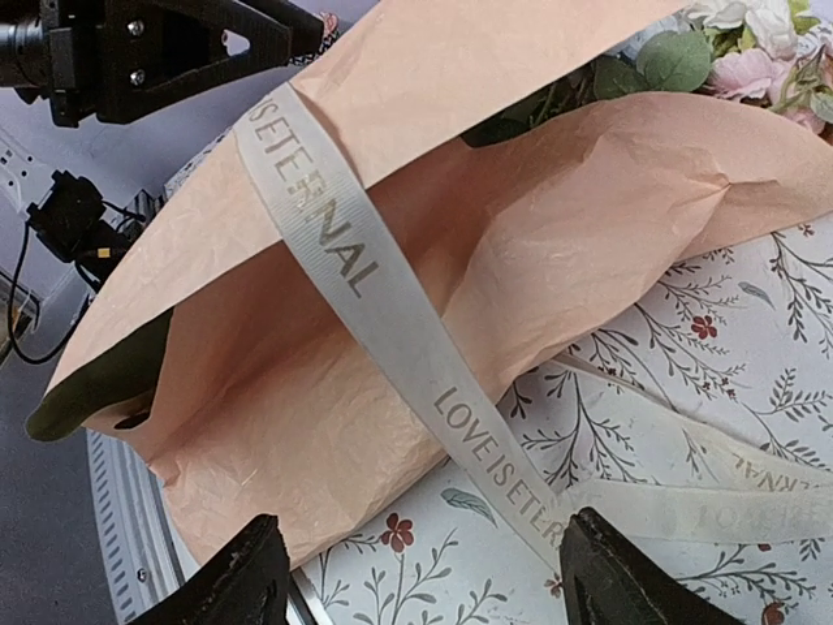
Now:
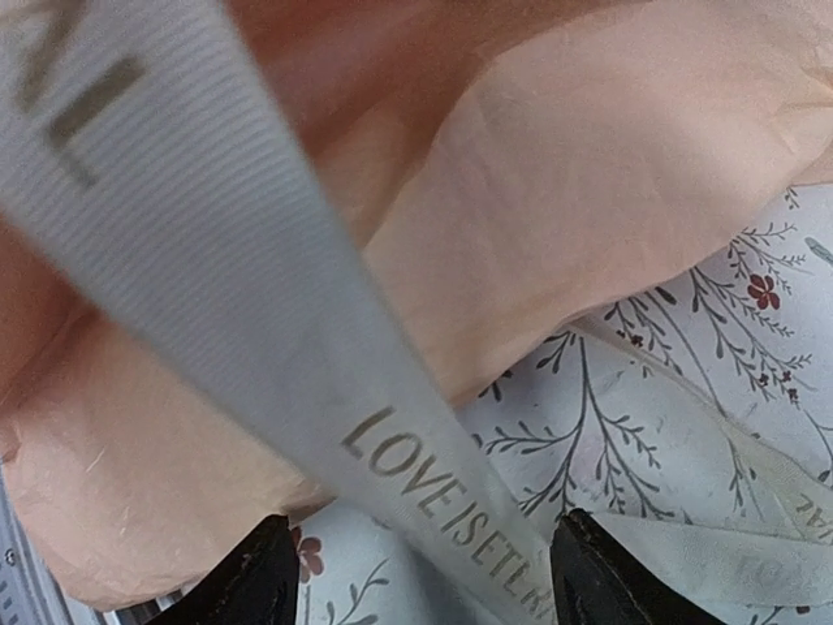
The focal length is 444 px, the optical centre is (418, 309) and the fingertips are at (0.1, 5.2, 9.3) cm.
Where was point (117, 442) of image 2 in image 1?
[270, 461]
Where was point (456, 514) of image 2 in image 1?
[494, 461]
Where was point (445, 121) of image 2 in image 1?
[472, 255]
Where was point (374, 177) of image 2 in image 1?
[438, 287]
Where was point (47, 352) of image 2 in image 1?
[207, 409]
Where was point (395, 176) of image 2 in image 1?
[448, 286]
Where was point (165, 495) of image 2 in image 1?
[310, 486]
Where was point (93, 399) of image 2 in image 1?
[249, 435]
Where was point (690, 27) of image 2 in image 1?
[609, 172]
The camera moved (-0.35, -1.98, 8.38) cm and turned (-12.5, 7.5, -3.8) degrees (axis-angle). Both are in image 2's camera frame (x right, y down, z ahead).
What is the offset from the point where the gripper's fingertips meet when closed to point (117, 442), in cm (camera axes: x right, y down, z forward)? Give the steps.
In image 1: (270, 461)
Lens distortion: too large to triangulate
Depth: about 11.9 cm
Right of the camera: about -10.0 cm
Down from the camera: about 4.4 cm
Offset = (right, down, depth) - fingertips = (-10.0, 4.4, 11.9) - (0.1, 5.2, 9.3) = (-10.1, -0.8, 2.6) cm
Would the fingertips close on that exact spot? no
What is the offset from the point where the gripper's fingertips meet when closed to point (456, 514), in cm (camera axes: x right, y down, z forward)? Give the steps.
In image 1: (494, 461)
Lens distortion: large, but it has little effect on this depth
Without the rotation = (494, 461) rotated by (12.5, -7.5, 3.8) degrees = (426, 360)
Disparity in y = 360 - 514 = -154 px
Pixels from centre = 360 - 309 = 51 px
Depth = (focal length * move down - pixels from centre * move ahead) / disparity = (444 * (-1.98) - 51 * 8.38) / (-154) = (-879.12 - 427.38) / (-154) = -1306.5 / (-154) = 8.5 cm
Right of the camera: about 0.8 cm
Down from the camera: about 4.3 cm
Offset = (right, down, depth) - fingertips = (0.8, 4.3, 8.5) - (0.1, 5.2, 9.3) = (0.7, -0.9, -0.8) cm
Would the fingertips close on that exact spot? maybe
